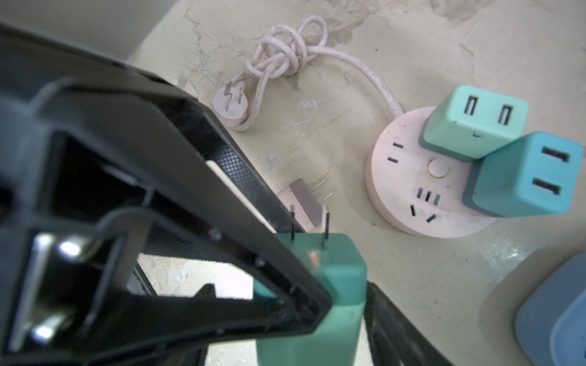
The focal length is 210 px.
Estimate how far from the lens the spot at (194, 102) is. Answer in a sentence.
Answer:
The distance from the camera to the spot at (194, 102) is 7.8 centimetres.
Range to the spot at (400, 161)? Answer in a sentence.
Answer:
From the look of it, the spot at (400, 161) is 16.9 centimetres from the camera.
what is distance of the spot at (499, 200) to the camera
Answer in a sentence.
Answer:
The camera sees the spot at (499, 200) at a depth of 12.4 centimetres.
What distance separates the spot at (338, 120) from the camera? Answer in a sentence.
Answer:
The distance from the camera to the spot at (338, 120) is 21.5 centimetres.
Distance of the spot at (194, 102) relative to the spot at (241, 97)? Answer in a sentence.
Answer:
Taking depth into account, the spot at (241, 97) and the spot at (194, 102) are 14.6 centimetres apart.
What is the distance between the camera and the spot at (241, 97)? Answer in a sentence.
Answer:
In this image, the depth of the spot at (241, 97) is roughly 21.3 centimetres.
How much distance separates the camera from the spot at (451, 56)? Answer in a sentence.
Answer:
The z-distance from the camera to the spot at (451, 56) is 20.8 centimetres.
